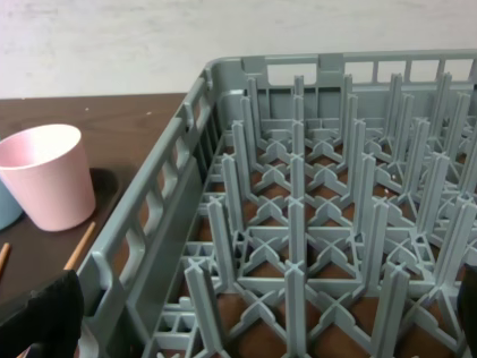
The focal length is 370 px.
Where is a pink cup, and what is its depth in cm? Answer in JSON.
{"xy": [52, 192], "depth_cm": 32.1}
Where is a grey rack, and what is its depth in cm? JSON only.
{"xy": [386, 167], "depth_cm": 38.4}
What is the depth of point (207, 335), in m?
0.227
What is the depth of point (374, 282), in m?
0.267
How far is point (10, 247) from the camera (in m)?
0.339
